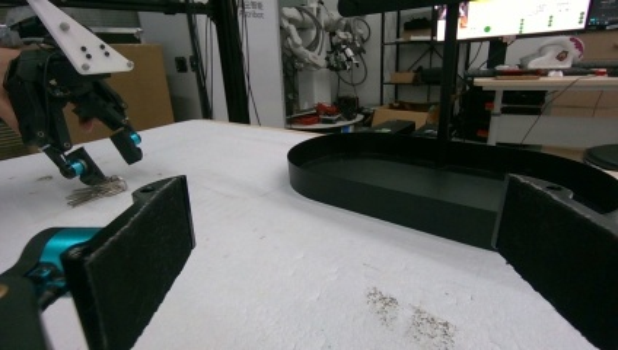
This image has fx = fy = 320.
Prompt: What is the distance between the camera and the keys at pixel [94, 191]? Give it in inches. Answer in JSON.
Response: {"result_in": 14.0}

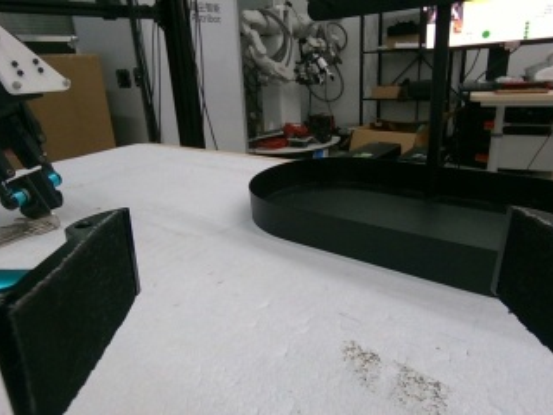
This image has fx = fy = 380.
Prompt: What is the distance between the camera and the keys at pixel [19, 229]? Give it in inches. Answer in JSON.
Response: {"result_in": 14.1}

